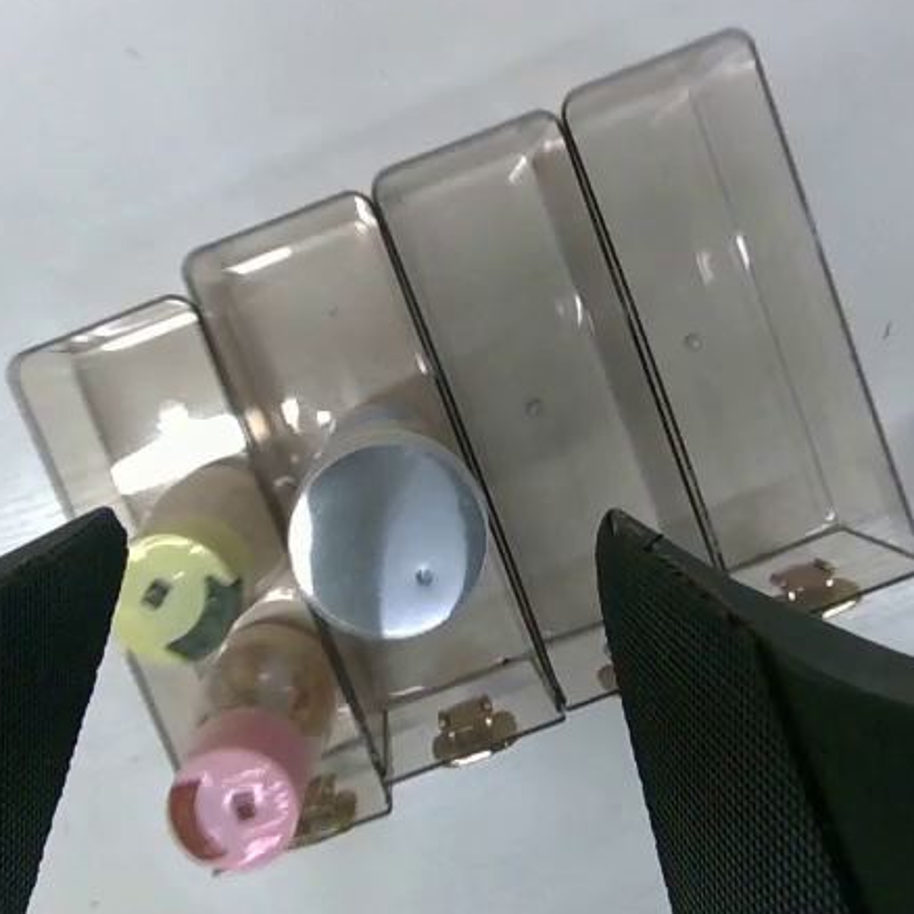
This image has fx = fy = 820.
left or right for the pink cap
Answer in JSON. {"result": "left"}
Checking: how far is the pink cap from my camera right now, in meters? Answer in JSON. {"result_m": 0.284}
